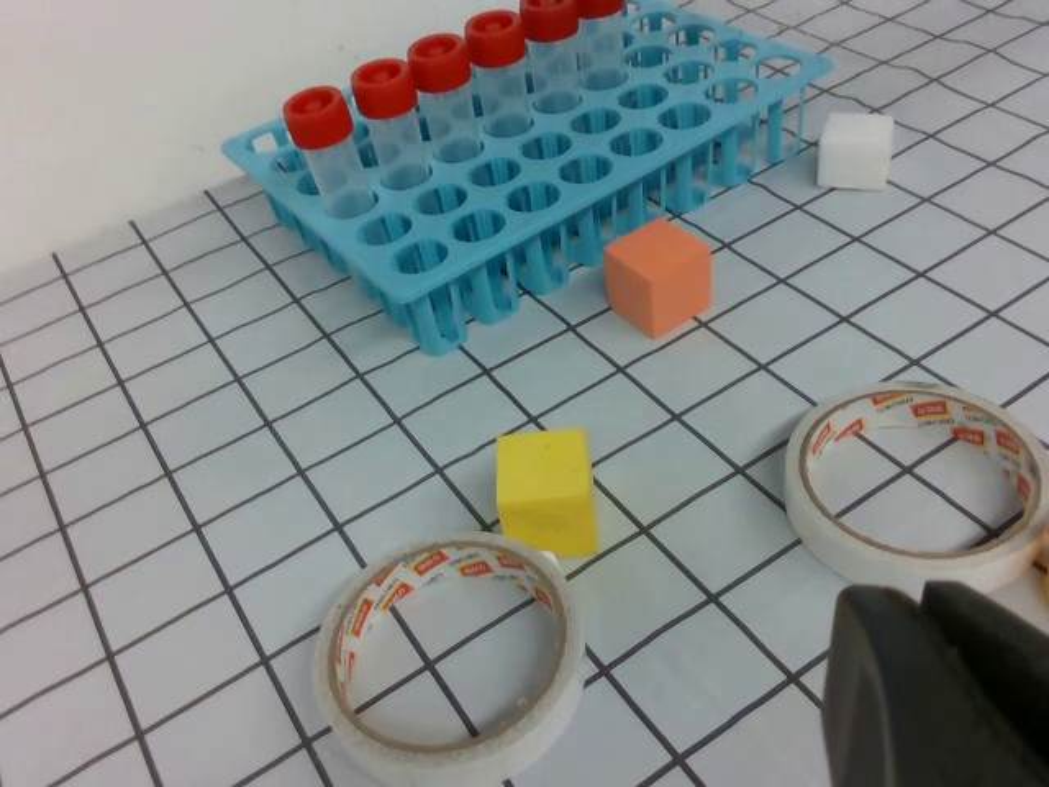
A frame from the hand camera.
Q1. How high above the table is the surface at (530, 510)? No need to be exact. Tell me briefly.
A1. The surface at (530, 510) is 3 cm above the table.

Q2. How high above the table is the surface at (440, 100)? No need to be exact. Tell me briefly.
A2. The surface at (440, 100) is 8 cm above the table.

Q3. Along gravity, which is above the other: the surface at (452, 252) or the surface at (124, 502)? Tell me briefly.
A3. Of the surface at (452, 252) and the surface at (124, 502), the surface at (452, 252) is higher.

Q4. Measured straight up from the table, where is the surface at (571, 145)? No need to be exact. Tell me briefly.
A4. Measured up from the table, the surface at (571, 145) is at 5 cm.

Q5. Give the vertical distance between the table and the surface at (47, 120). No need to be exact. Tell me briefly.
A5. Relative to the table, the height of the surface at (47, 120) is 7 cm.

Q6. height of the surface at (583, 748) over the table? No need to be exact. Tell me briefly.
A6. Relative to the table, the height of the surface at (583, 748) is 0 cm.

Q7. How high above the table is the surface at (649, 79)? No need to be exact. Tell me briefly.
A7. Measured up from the table, the surface at (649, 79) is at 5 cm.

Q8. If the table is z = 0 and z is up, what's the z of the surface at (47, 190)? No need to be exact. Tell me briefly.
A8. The surface at (47, 190) is 4 cm above the table.

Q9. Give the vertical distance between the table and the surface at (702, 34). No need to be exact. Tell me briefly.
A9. Relative to the table, the height of the surface at (702, 34) is 4 cm.

